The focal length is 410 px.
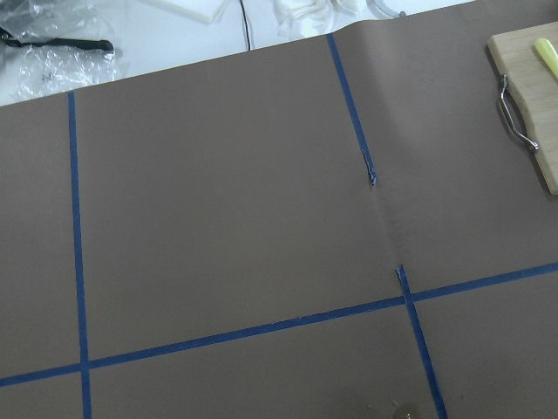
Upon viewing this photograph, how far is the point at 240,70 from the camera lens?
1.954 feet

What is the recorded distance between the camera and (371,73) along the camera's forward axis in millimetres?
579

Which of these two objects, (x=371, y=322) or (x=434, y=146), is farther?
(x=434, y=146)

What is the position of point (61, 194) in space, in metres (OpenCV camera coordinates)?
(-0.301, -0.024, 0.560)

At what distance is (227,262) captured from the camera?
0.518m

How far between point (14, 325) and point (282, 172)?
39.6 cm

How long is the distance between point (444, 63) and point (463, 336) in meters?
0.372

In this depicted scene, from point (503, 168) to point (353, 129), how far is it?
7.89 inches

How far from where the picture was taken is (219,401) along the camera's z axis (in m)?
0.472

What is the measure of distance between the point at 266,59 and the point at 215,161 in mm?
173

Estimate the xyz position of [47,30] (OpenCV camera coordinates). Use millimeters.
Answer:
(-419, -328, 729)

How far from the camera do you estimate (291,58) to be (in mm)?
595

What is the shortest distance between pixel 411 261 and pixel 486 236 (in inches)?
3.85

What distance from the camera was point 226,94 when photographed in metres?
0.585

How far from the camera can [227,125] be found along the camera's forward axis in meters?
0.572

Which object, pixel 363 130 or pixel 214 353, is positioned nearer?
pixel 214 353

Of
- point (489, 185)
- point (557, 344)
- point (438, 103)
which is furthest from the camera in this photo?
point (438, 103)

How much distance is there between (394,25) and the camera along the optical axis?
1.968ft

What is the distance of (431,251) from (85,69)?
65.4cm

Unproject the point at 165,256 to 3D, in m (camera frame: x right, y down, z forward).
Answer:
(-0.148, 0.057, 0.525)

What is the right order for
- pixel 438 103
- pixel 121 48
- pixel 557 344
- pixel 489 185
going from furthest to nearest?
pixel 121 48 > pixel 438 103 > pixel 489 185 > pixel 557 344

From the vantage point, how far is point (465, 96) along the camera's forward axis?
56.0 cm

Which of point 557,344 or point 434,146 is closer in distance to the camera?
point 557,344
